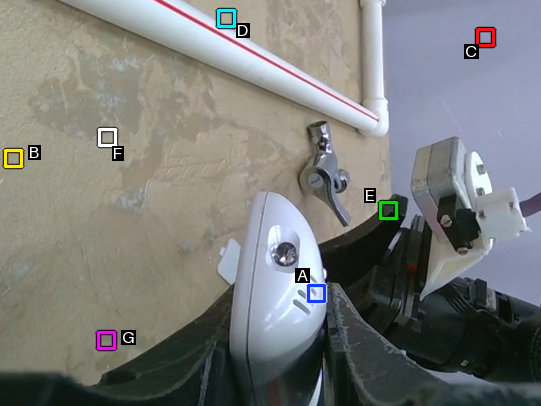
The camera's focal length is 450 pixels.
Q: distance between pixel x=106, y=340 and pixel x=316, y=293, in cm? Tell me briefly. Looks like 14.3 centimeters.
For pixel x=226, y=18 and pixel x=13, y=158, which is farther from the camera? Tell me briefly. Farther: pixel x=226, y=18
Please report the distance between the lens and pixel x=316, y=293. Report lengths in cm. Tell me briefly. Its depth is about 11.0 centimeters.
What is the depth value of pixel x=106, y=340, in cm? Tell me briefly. Roughly 21.5 centimeters from the viewpoint.
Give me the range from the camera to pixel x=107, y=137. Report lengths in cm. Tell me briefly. It's 22.0 centimeters away.
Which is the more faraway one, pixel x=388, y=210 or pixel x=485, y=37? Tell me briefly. My answer is pixel x=485, y=37.
